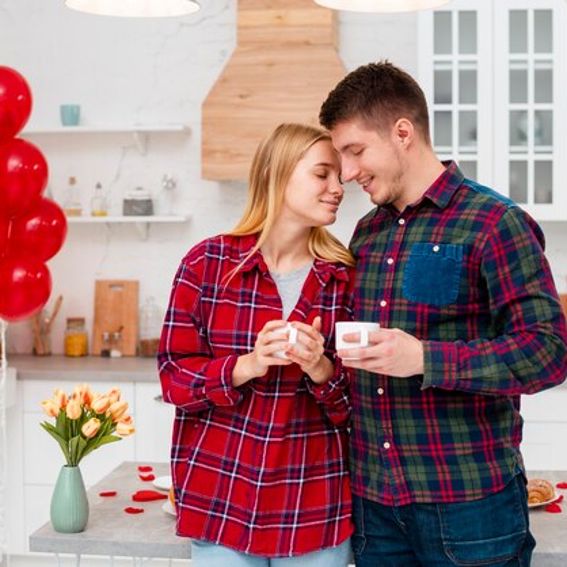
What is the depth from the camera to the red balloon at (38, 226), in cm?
369.1
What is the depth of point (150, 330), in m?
4.922
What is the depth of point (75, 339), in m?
4.895
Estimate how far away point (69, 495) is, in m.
2.359
